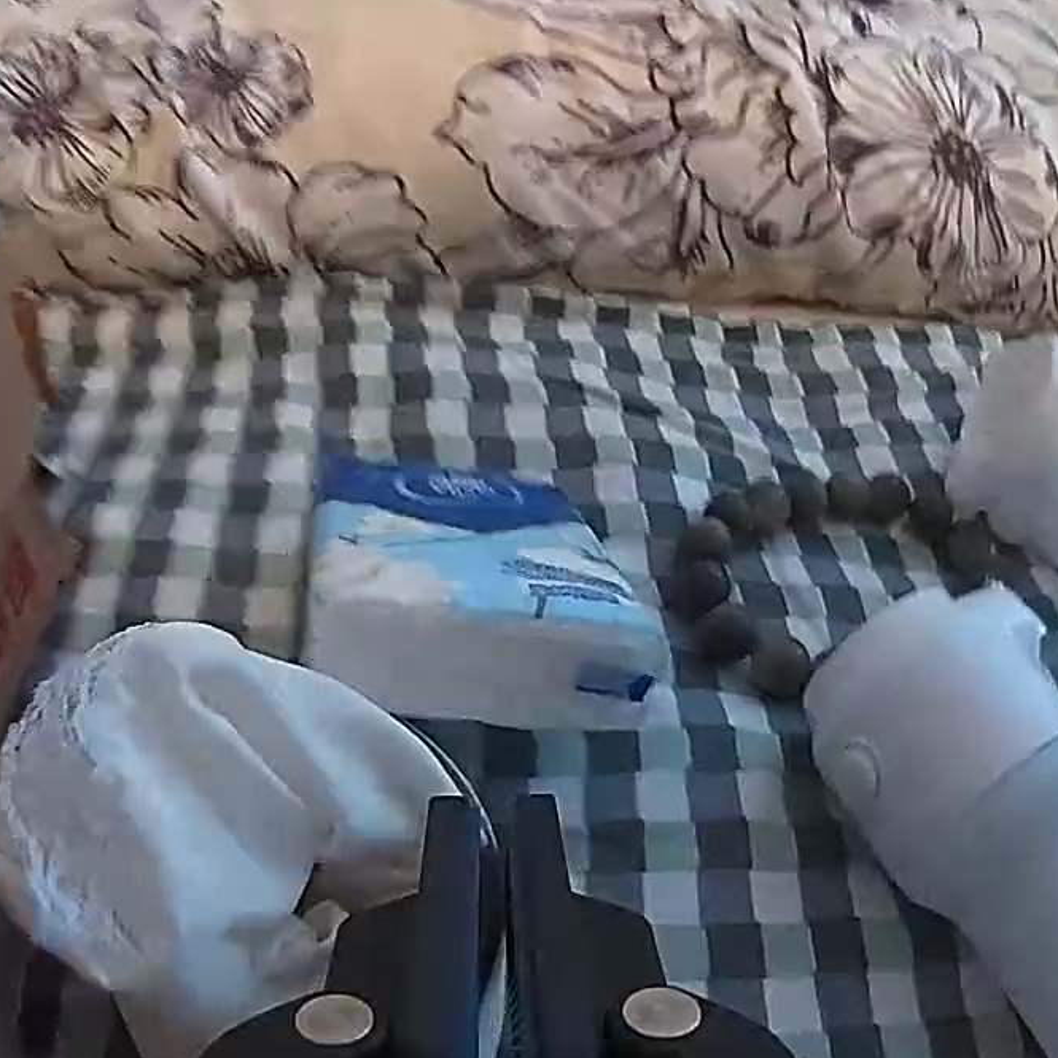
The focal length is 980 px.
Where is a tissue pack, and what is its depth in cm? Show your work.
Location: (471, 602)
Opposite edges: (311, 579), (659, 617)
Size in pixels = sqrt((659 - 311)^2 + (617 - 579)^2) = 350 px
Real size: about 5.3 cm
Distance = focal length * real size / size in pixels = 980 * 5.3 / 350 = 14.8 cm
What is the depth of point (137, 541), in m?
0.207
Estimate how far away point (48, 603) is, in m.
0.187
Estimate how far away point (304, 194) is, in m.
0.252
